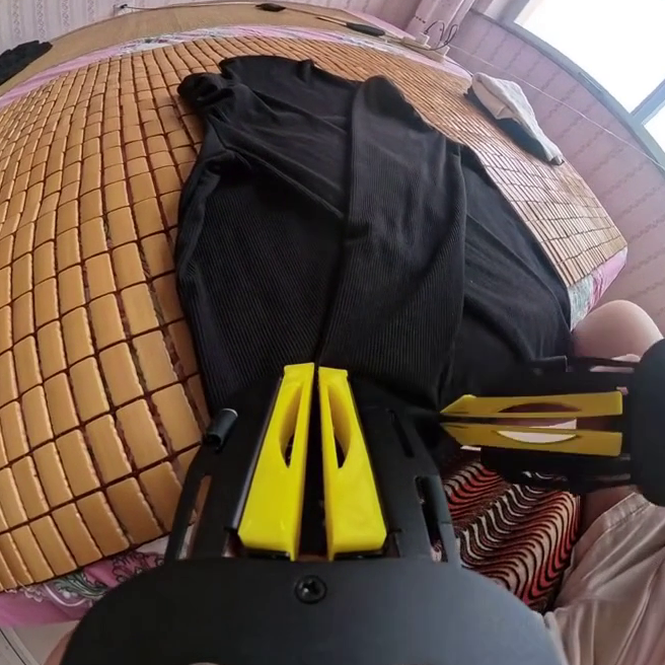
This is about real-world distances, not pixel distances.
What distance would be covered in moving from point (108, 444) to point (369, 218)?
274mm

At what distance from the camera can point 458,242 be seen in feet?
0.900

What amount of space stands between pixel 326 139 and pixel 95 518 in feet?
1.396

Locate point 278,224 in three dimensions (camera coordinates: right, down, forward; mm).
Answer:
(-45, -92, 231)

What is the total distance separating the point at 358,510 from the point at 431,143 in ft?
1.606

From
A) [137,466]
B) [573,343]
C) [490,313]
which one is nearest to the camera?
[137,466]

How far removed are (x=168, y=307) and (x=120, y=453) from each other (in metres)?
0.106

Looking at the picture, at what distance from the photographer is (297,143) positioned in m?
0.288

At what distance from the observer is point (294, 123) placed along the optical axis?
30.9cm

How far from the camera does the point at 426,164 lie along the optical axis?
344 millimetres

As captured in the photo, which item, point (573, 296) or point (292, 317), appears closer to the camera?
point (292, 317)

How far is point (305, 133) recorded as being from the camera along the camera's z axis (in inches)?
11.98

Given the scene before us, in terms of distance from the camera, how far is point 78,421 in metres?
0.137

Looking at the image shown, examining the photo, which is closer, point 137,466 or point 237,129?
point 137,466

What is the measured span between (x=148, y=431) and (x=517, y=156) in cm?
85.3

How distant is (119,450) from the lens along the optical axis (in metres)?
0.139

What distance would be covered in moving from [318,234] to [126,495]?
0.790ft

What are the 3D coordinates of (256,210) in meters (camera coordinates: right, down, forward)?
(-0.064, -0.106, 0.231)

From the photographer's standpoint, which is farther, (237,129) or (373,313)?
(237,129)

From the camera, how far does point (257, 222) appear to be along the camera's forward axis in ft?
0.743

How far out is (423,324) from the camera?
220 mm

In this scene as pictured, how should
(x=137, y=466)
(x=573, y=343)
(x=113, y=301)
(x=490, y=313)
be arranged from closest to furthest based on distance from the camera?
1. (x=137, y=466)
2. (x=113, y=301)
3. (x=490, y=313)
4. (x=573, y=343)

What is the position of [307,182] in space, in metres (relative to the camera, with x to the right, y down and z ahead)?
(-0.023, -0.142, 0.253)
